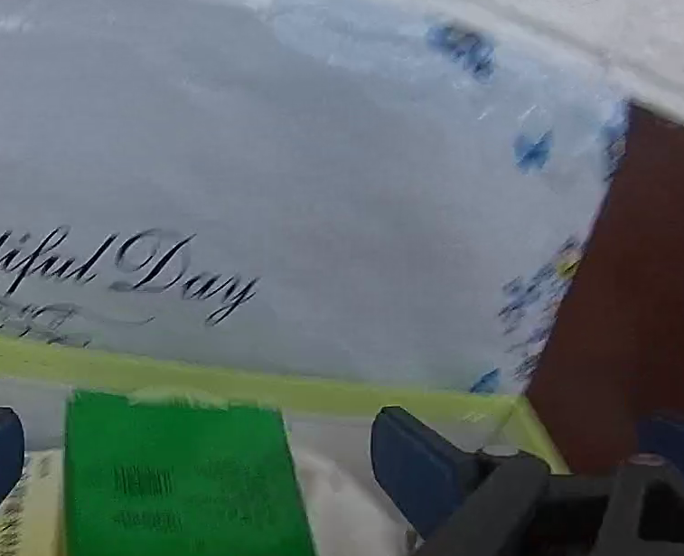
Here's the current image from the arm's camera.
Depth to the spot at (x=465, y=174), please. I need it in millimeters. 269mm
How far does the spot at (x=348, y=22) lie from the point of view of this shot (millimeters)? 228mm
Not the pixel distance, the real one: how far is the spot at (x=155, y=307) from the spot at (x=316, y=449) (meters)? 0.100m
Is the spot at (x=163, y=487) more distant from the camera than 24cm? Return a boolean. false
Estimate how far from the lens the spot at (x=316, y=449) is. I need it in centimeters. 29.7cm
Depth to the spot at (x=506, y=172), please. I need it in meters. 0.275m
